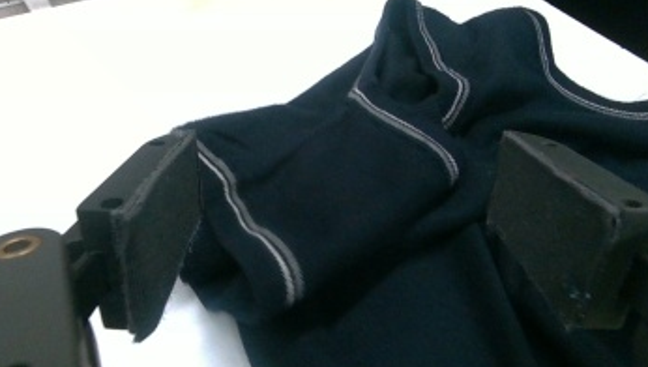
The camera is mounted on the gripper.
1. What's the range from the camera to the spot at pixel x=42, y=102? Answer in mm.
I'd estimate 280 millimetres.
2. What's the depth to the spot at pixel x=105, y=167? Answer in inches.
Approximately 10.0 inches.
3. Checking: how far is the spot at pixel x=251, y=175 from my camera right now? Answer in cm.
The spot at pixel x=251, y=175 sits about 22.8 centimetres away.
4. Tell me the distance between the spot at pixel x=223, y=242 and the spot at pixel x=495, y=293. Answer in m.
Approximately 0.148 metres.
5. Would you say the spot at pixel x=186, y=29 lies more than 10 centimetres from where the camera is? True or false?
True.
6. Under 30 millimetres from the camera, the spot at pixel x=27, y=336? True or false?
False.
